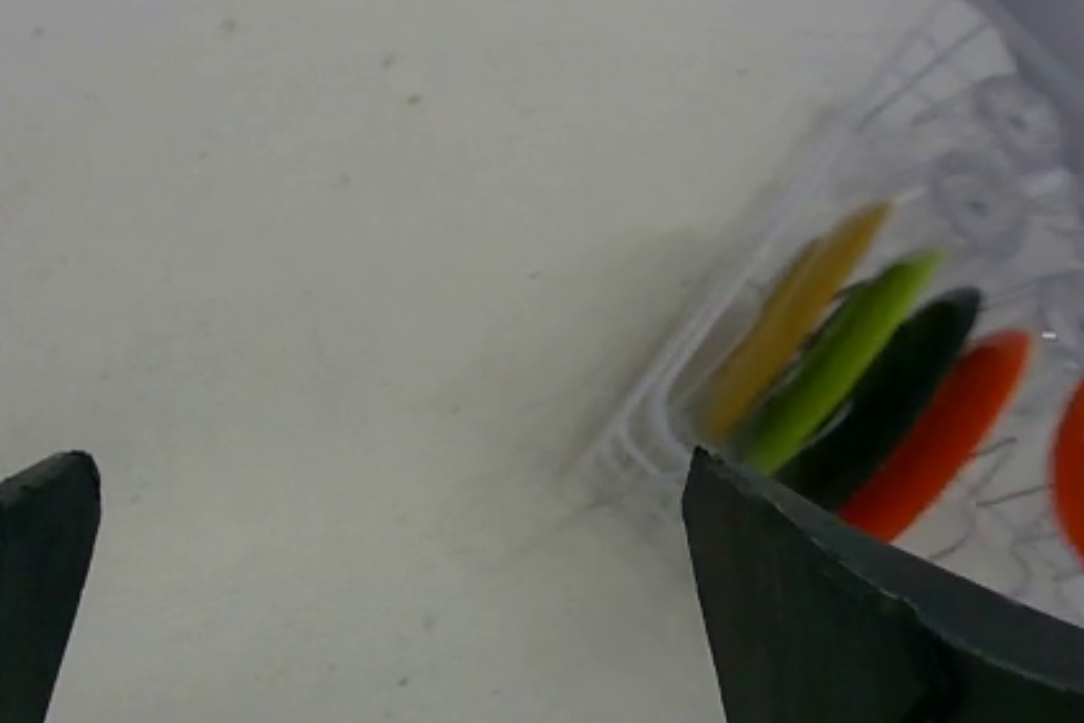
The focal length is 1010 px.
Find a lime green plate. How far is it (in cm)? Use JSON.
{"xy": [835, 358], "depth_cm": 44.5}
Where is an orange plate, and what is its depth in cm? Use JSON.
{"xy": [977, 389], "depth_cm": 44.7}
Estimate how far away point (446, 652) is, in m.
0.47
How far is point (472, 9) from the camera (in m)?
0.61
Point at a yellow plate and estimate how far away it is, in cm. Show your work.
Pixel: (822, 263)
Edges: (704, 434), (864, 207)
Size in the image = sqrt((864 - 704)^2 + (434 - 207)^2) = 278 px
Real size: about 13.1 cm
Distance from the camera = focal length * real size / size in the image = 1010 * 13.1 / 278 = 47.6 cm
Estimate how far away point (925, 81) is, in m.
0.74
